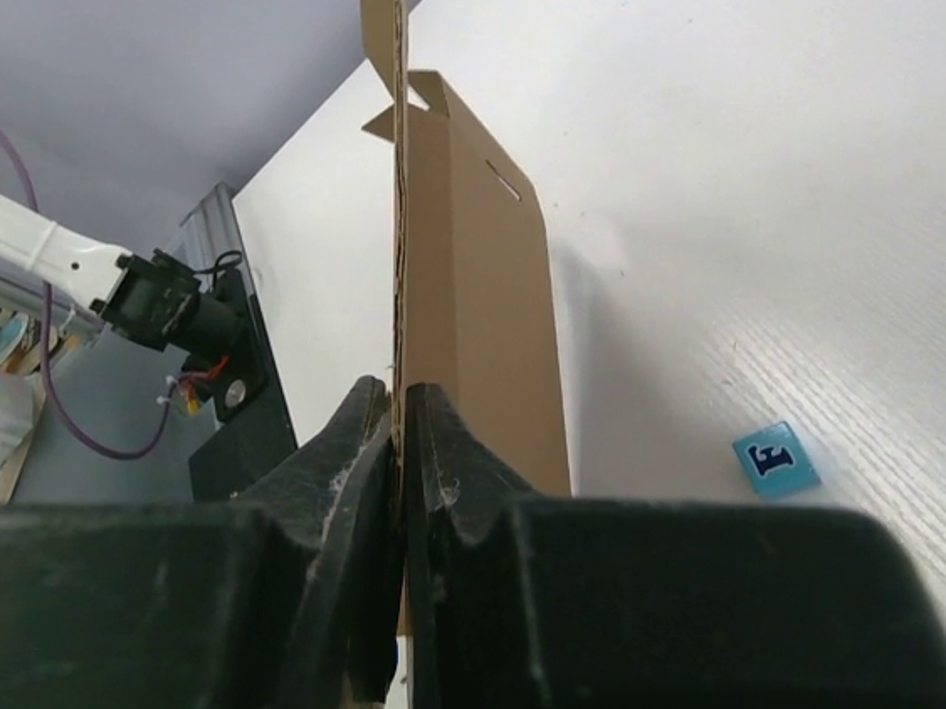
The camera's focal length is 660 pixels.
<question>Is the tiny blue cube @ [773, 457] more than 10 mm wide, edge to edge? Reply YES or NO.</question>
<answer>YES</answer>
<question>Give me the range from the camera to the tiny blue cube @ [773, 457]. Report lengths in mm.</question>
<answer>approximately 326 mm</answer>
